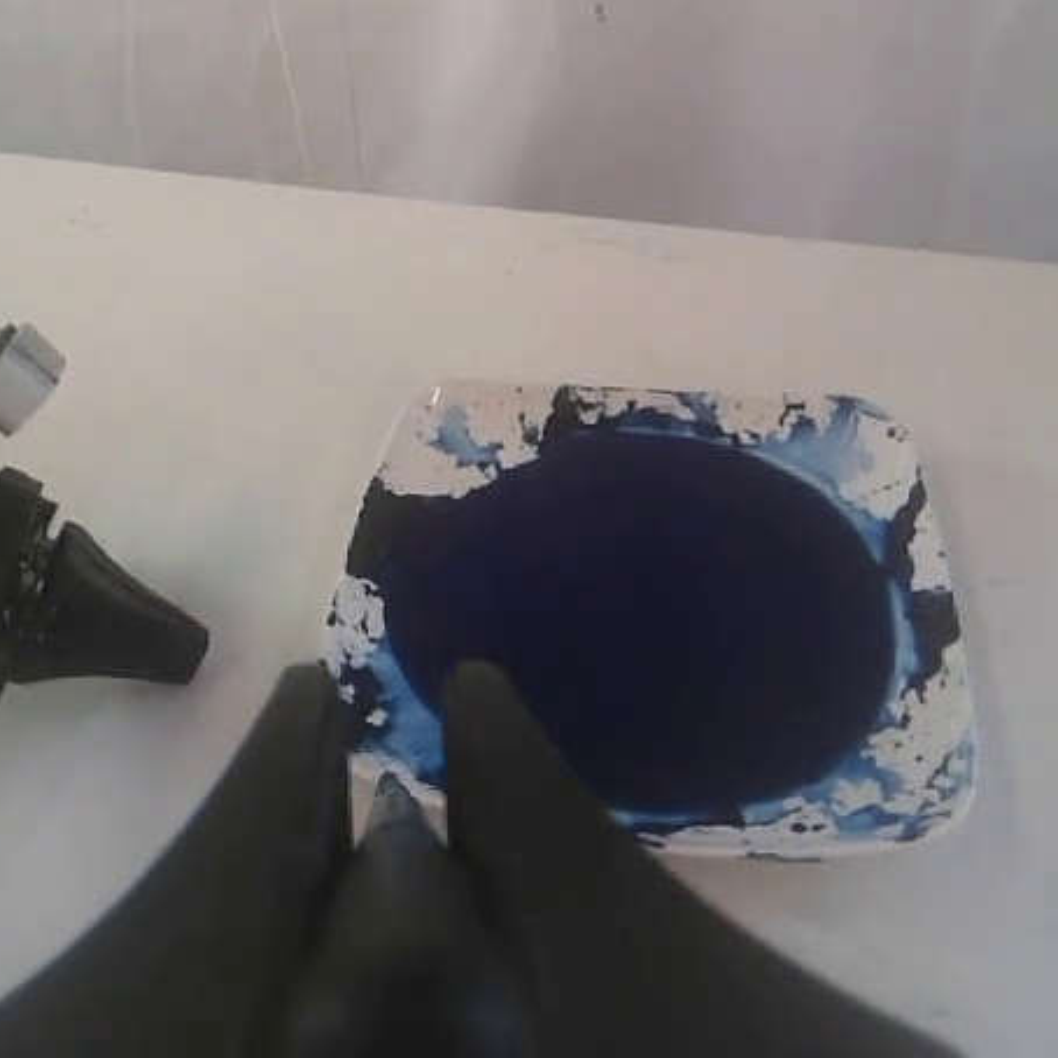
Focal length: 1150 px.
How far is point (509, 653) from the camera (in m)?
0.46
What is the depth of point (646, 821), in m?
0.39
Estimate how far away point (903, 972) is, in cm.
35.5
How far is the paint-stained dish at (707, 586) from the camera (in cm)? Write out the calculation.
True span ≈ 24.3 cm
Edges: (331, 609), (957, 633)
Span in the image = √((957 - 331)² + (633 - 609)²) = 626 px
Distance = focal length × true span / span in the image = 1150 × 24.3 / 626 = 44.6 cm
